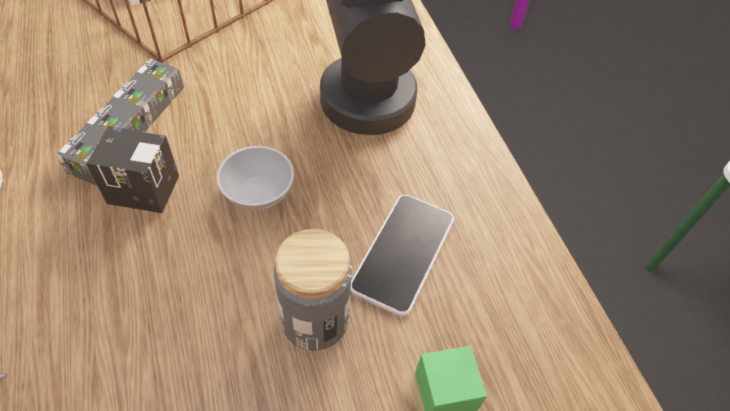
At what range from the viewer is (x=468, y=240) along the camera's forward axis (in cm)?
69.5

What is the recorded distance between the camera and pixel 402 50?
688 mm

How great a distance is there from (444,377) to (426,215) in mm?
214

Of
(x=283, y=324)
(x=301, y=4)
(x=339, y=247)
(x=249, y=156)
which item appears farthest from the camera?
(x=301, y=4)

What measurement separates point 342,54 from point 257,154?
6.31 inches

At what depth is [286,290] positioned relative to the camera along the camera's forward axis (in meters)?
0.521

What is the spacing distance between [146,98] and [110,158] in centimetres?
14.0

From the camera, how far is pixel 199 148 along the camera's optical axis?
0.757m

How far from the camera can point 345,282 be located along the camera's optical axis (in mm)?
530

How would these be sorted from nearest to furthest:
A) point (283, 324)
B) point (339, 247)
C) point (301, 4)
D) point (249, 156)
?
point (339, 247) < point (283, 324) < point (249, 156) < point (301, 4)

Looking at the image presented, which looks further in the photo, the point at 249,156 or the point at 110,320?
the point at 249,156

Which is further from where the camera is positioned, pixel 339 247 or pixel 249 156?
pixel 249 156

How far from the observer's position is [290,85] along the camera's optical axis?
833 mm

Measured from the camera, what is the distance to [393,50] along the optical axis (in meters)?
0.686

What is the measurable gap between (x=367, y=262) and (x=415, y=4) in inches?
19.48

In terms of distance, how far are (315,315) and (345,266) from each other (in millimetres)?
57

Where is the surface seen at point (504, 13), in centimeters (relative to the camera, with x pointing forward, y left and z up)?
(242.0, -57.1, 78.4)

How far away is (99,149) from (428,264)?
384mm

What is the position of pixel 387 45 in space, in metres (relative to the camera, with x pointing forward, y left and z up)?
(0.678, -0.026, 0.183)

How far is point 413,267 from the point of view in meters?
0.661

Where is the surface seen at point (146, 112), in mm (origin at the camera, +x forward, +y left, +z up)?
(755, 279, 119)

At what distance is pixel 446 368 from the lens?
0.551 metres
